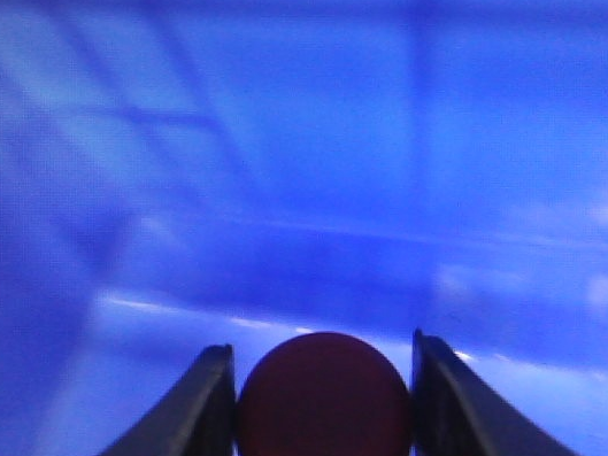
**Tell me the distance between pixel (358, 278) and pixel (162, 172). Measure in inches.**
3.0

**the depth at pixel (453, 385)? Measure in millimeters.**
91

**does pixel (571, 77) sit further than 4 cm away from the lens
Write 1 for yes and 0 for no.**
1

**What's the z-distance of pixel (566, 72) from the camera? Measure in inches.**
4.1

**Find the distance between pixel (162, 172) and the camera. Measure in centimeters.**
17.5

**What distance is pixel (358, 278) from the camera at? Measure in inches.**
7.9

